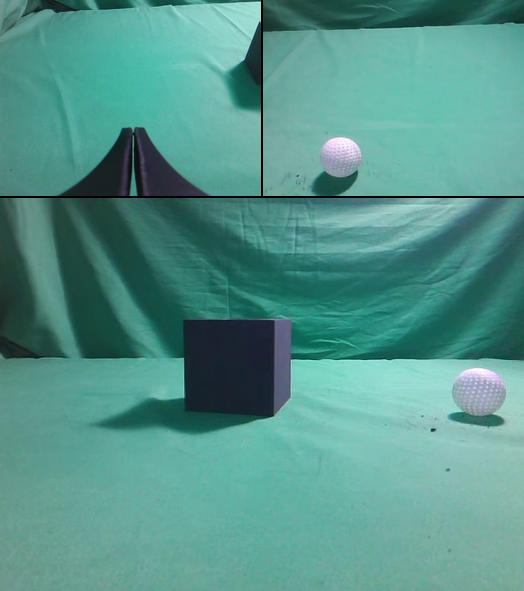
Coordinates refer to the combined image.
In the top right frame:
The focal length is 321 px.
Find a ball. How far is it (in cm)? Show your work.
Location: (341, 157)
Edge pixels: (320, 157), (361, 157)
Size in pixels = 361 - 320 = 41 px
Real size ≈ 3.9 cm
Distance from the camera = focal length * real size / size in pixels = 321 * 3.9 / 41 = 30.5 cm
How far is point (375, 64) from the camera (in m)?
0.529
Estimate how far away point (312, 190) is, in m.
0.316
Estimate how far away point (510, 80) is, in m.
0.461
